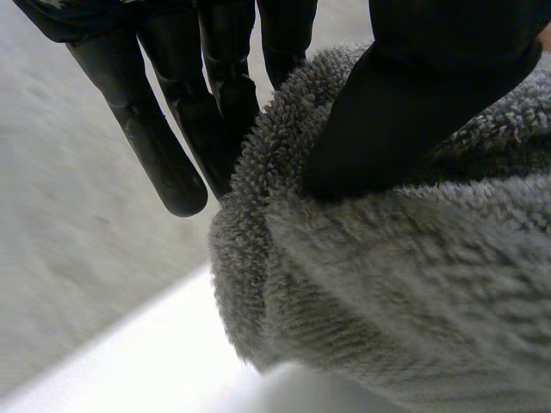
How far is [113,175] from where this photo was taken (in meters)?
0.53

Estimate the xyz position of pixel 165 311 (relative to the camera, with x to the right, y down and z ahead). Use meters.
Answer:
(-0.156, 0.144, 0.476)

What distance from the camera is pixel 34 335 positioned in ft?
1.45

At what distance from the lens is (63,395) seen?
36.6 centimetres

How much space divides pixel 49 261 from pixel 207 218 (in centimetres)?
25.3

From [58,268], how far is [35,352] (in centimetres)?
10.9

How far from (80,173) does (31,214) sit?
0.284ft

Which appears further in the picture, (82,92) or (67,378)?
(82,92)

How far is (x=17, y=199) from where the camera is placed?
17.76 inches

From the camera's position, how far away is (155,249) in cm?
55.9

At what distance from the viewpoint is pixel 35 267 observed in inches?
17.84

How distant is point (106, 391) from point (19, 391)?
17.7 cm

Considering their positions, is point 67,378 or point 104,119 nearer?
point 67,378

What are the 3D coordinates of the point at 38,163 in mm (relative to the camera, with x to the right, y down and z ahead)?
(-335, -65, 471)

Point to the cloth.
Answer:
(387,285)

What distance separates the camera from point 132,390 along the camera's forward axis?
0.33 meters

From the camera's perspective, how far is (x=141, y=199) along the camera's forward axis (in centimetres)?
55.6
